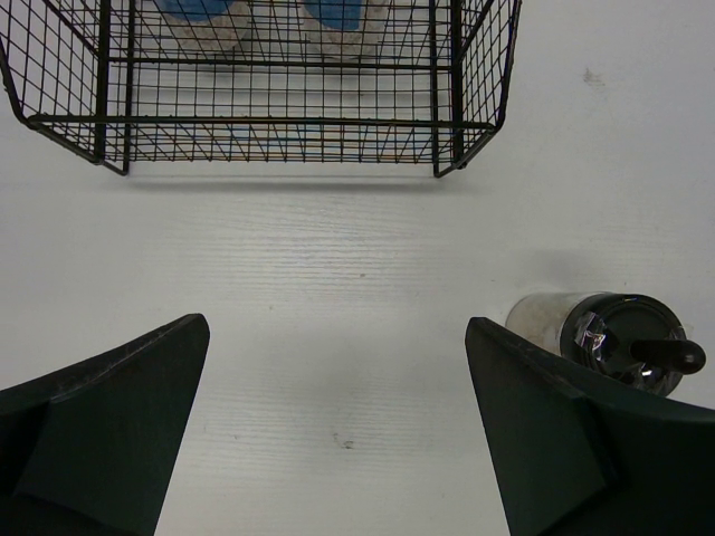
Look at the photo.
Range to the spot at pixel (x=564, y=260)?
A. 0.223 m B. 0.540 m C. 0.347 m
C.

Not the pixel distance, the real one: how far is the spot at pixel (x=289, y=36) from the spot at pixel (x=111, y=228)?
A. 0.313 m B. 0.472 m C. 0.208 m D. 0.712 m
C.

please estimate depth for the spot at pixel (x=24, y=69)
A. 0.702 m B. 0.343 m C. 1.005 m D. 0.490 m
B.

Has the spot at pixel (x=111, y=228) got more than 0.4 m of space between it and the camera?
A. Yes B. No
B.

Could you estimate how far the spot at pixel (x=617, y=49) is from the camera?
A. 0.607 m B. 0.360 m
B.

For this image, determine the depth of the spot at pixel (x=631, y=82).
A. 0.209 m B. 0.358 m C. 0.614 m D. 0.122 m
B.

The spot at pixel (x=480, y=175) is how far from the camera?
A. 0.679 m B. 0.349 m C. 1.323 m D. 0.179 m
B.

